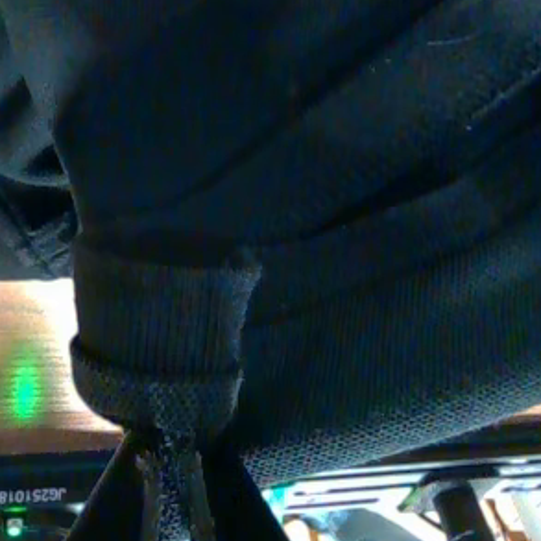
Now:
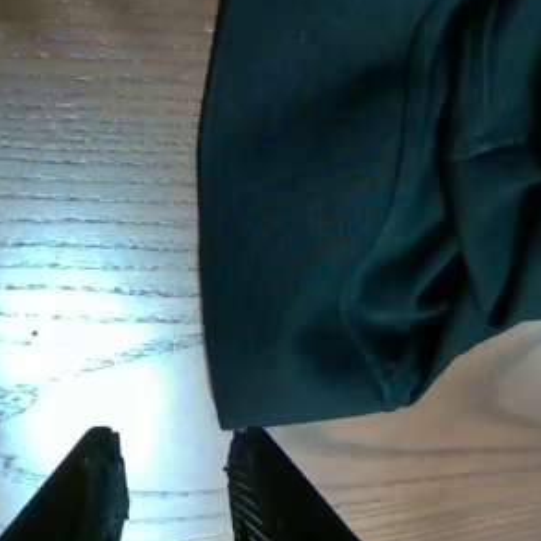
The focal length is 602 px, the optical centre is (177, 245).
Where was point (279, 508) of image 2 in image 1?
on the gripper
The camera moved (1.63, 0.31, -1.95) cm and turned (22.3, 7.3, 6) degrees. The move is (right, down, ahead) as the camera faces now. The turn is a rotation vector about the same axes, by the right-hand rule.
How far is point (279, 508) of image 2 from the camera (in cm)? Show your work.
In image 1: it moves with the camera, so can't triangulate
Estimated depth ≈ 6.6 cm
